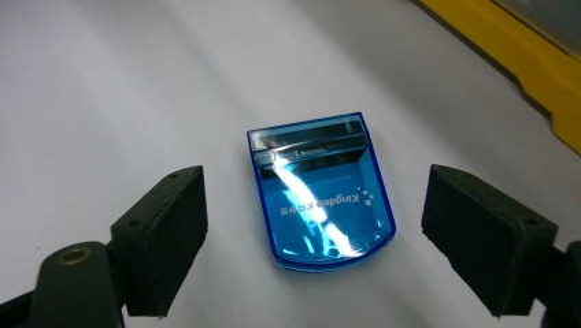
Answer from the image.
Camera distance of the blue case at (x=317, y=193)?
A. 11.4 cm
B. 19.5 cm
A.
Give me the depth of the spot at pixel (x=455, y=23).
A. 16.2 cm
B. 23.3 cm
A.
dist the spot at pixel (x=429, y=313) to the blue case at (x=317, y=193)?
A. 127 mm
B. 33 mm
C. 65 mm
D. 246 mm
C.
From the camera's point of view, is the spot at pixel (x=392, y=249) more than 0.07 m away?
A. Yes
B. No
A.
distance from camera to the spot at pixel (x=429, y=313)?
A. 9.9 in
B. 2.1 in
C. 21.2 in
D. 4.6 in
D.
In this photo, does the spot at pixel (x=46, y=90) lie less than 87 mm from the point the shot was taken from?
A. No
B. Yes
A.
